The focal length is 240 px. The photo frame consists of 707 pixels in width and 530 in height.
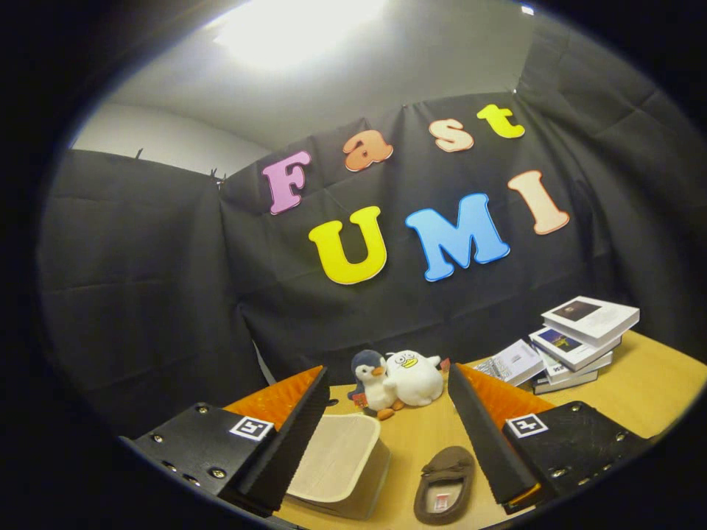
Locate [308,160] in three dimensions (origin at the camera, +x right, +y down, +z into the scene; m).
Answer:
(-0.239, -0.586, 1.080)

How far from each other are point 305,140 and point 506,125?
3.252ft

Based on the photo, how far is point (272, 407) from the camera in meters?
0.093

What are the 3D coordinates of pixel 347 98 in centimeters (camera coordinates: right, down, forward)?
(-14.4, -184.8, 180.1)

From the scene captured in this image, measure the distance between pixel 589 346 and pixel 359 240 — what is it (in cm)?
89.5

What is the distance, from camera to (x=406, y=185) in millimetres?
928

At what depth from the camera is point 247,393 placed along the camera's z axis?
0.879 metres

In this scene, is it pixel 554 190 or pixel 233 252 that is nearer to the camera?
pixel 554 190

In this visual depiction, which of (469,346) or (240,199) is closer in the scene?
(469,346)

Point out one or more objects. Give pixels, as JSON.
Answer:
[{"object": "pale beige storage box", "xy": [338, 467]}, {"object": "brown slipper-style shoe", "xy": [444, 485]}, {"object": "wooden table", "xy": [648, 391]}]

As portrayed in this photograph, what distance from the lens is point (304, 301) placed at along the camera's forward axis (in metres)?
1.031

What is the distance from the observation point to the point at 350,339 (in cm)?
97.0

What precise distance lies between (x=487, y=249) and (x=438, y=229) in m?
0.214

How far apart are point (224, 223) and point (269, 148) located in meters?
1.839

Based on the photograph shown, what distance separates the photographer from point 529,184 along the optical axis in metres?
0.741

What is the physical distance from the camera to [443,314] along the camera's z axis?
86.5 cm

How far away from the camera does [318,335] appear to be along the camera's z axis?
39.86 inches

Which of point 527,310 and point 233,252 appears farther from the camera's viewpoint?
point 233,252
